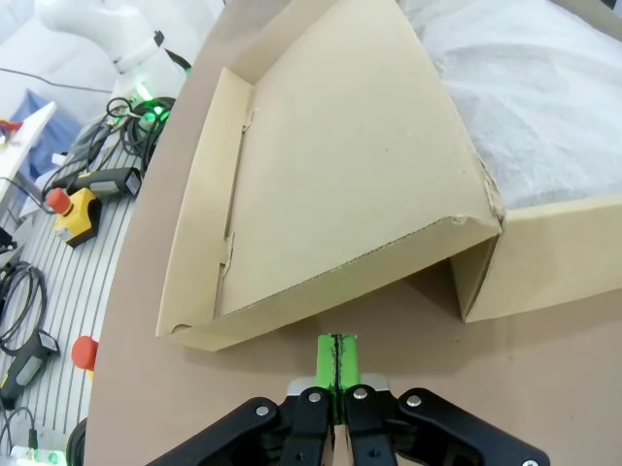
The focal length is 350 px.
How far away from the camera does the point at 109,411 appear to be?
0.24 metres

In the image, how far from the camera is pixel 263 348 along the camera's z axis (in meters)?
0.22

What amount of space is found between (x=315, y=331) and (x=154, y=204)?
22.6cm

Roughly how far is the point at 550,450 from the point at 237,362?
0.20 m

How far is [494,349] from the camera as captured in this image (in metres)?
0.17

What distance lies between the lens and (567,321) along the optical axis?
0.16 meters

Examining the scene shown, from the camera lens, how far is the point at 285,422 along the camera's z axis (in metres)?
0.09

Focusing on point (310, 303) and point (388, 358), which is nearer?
point (310, 303)

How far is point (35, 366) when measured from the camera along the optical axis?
0.42 m

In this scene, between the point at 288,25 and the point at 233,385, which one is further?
the point at 288,25

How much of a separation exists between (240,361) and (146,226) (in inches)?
7.18

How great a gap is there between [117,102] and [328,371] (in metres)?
0.81

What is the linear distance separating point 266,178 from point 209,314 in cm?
10.9

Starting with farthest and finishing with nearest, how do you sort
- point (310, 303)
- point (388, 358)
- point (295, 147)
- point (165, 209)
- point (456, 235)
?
point (165, 209) → point (295, 147) → point (388, 358) → point (310, 303) → point (456, 235)

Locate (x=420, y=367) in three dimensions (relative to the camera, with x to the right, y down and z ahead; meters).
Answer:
(0.067, 0.069, 0.184)

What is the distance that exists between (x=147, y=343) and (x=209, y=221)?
0.11 metres

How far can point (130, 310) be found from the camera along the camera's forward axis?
28.2 cm

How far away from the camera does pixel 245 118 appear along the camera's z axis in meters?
0.36

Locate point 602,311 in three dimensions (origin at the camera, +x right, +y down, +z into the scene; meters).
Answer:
(0.181, 0.040, 0.153)

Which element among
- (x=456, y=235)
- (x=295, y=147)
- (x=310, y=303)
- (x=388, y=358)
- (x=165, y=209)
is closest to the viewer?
(x=456, y=235)

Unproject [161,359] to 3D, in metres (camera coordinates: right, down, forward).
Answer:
(-0.105, 0.087, 0.246)

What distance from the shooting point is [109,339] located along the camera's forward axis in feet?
0.90

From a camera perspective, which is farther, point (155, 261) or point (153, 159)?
point (153, 159)
